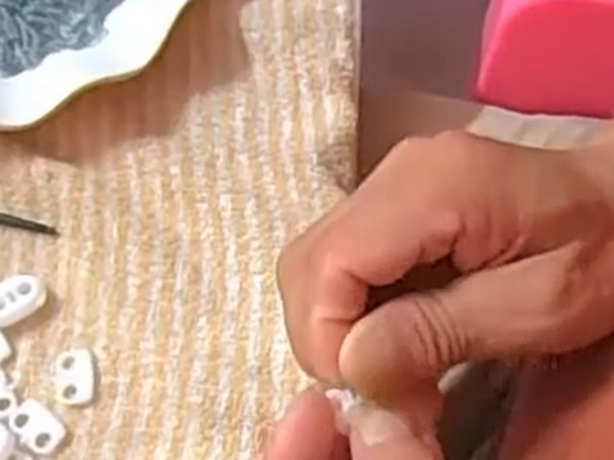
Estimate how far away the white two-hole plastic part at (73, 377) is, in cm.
32.5
